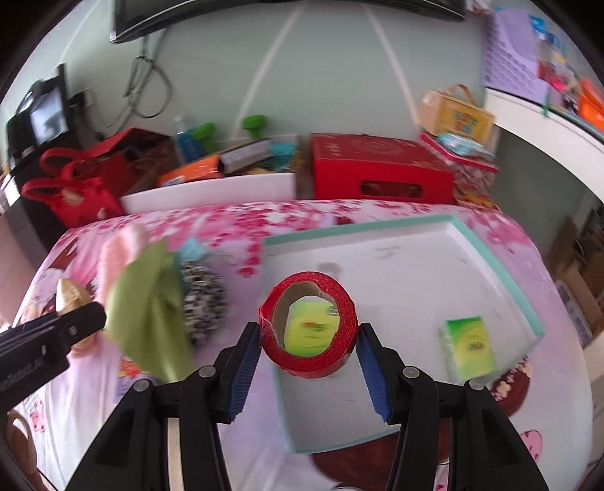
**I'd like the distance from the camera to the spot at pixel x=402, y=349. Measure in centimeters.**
about 19.5 cm

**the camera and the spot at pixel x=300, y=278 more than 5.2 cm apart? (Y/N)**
Y

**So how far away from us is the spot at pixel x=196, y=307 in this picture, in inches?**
about 7.4 in

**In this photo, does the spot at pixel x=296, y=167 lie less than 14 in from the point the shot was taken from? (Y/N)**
N

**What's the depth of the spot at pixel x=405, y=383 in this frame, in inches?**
about 2.8 in

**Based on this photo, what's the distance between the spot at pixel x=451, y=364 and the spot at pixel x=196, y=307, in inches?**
about 9.4 in

